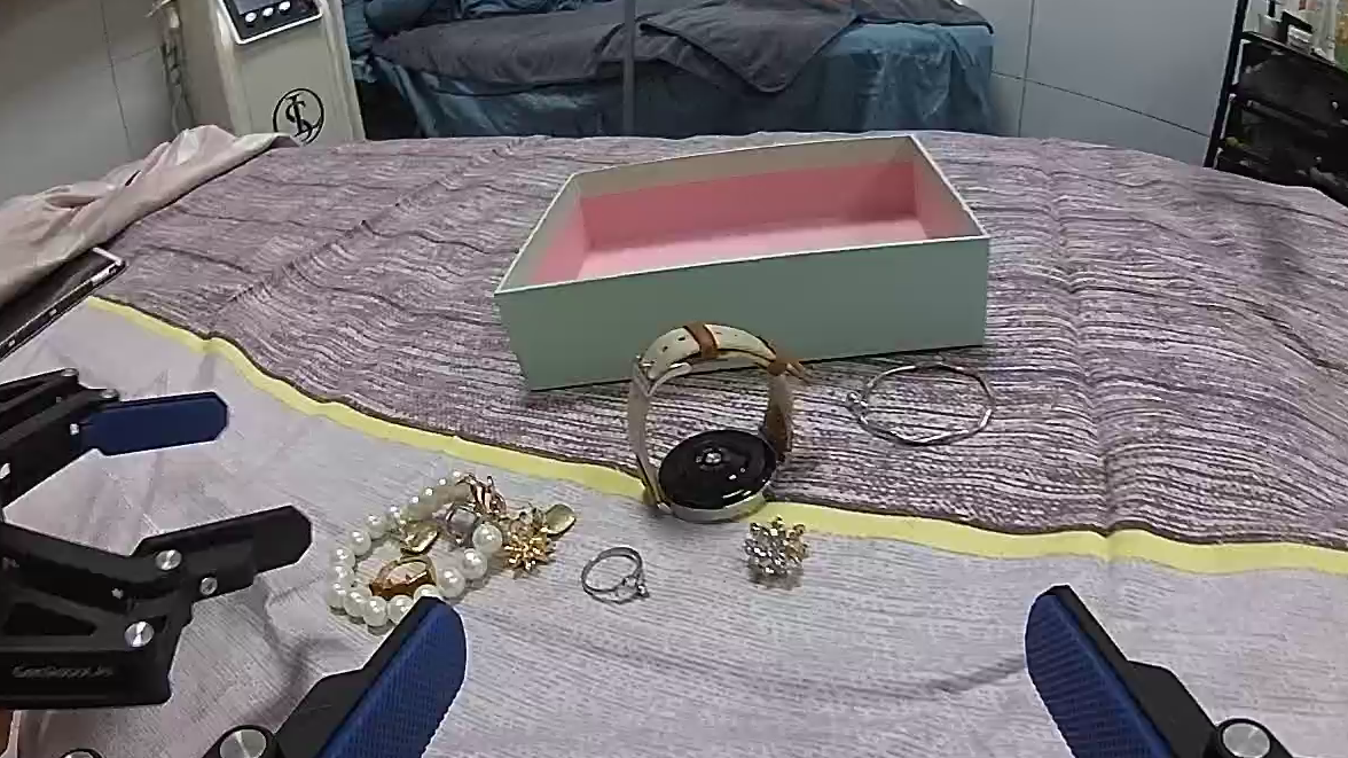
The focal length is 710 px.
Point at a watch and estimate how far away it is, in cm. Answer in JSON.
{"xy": [720, 475], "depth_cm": 23.1}
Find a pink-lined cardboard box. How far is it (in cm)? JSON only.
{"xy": [745, 221], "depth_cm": 40.2}
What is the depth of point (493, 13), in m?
1.651
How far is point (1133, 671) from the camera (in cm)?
8.0
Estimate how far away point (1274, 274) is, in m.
0.315
